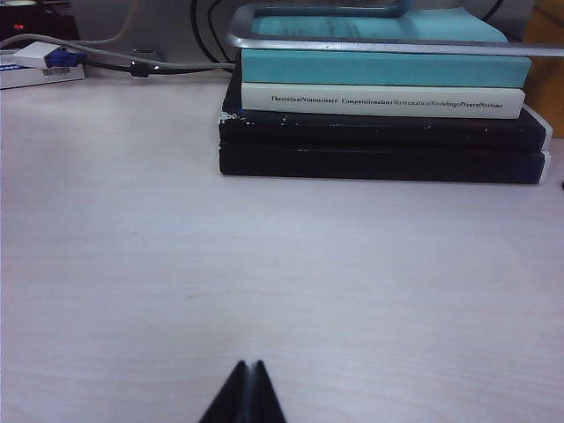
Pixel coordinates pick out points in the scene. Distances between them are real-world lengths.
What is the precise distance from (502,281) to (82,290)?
0.918 ft

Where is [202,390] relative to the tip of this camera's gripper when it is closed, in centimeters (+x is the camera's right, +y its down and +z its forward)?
(-3.5, 5.6, 11.2)

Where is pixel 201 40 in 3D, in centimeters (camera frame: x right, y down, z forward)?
(-11.6, -23.1, 54.6)

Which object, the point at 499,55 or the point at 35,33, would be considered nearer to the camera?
the point at 499,55

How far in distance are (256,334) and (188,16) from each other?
46.2cm

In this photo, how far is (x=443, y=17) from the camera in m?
0.457

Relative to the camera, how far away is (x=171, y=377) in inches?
8.40

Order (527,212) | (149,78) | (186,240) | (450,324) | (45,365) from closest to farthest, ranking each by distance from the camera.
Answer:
(45,365)
(450,324)
(186,240)
(527,212)
(149,78)

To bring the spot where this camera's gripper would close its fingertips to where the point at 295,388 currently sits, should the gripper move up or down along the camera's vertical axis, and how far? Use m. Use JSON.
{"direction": "down", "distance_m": 0.056}

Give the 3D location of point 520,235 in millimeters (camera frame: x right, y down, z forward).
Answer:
(183, 20, 317)

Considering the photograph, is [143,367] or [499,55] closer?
[143,367]

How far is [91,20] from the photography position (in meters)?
0.547

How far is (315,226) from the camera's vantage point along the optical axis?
316mm

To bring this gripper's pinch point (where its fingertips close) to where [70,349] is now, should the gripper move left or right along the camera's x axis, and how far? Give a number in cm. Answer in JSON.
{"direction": "left", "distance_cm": 11.2}

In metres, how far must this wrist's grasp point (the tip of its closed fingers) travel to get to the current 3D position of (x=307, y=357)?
0.139

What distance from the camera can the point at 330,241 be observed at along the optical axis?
11.95 inches

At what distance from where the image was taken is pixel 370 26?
41.2 cm

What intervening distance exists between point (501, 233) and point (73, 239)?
327 mm

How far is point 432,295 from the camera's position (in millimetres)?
264

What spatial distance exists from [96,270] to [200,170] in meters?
0.137

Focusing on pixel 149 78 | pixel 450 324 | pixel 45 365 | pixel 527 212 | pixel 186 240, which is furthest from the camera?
pixel 149 78

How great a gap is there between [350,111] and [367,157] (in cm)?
4.6

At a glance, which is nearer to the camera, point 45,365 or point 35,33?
point 45,365

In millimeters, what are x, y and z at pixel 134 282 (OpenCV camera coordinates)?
(-101, 48, 265)

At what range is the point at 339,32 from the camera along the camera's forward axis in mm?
394

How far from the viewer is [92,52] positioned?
53.4 cm

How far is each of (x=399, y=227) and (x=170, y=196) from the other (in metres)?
0.192
